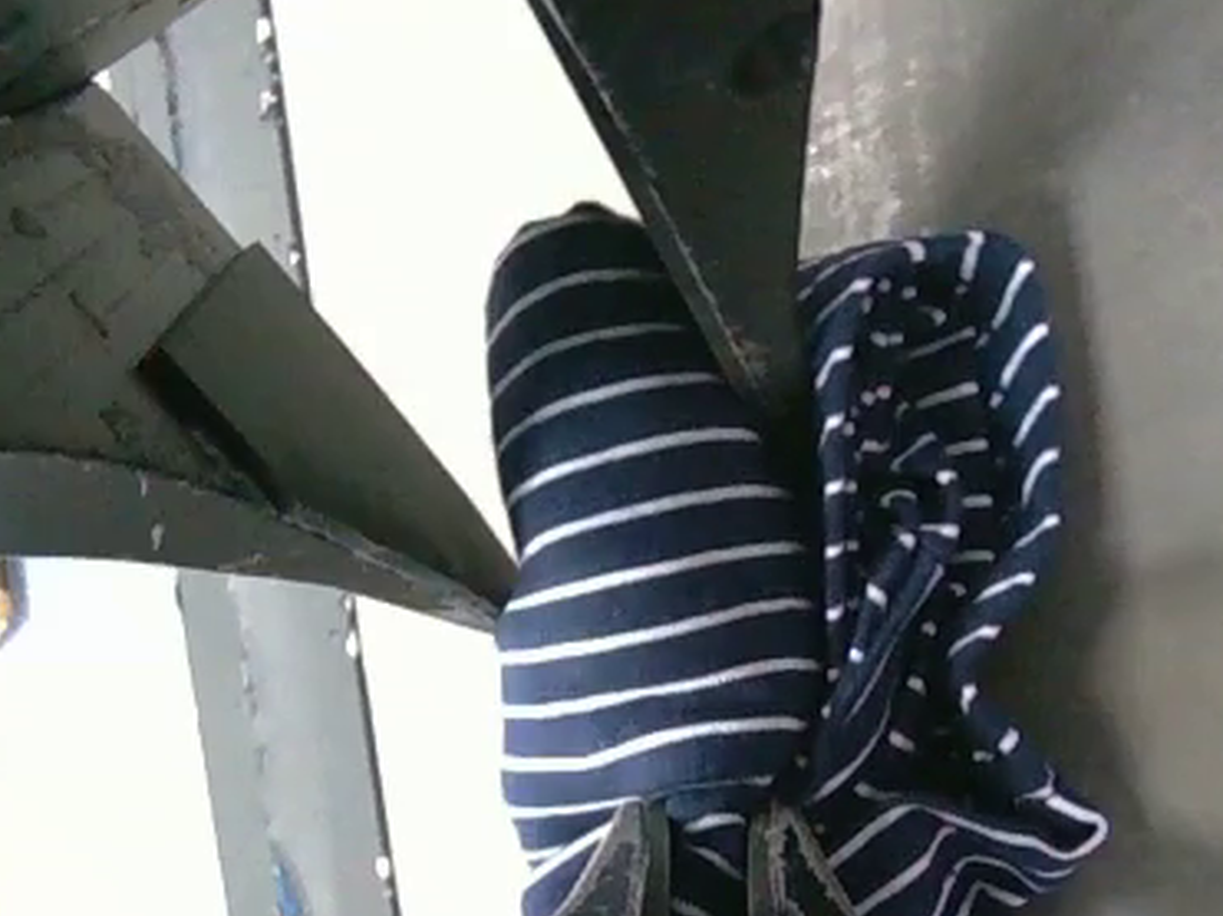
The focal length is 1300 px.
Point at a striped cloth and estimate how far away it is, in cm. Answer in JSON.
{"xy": [733, 630], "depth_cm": 14.4}
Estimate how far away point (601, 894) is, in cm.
10.7
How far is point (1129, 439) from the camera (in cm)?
13.6
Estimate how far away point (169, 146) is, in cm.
35.1
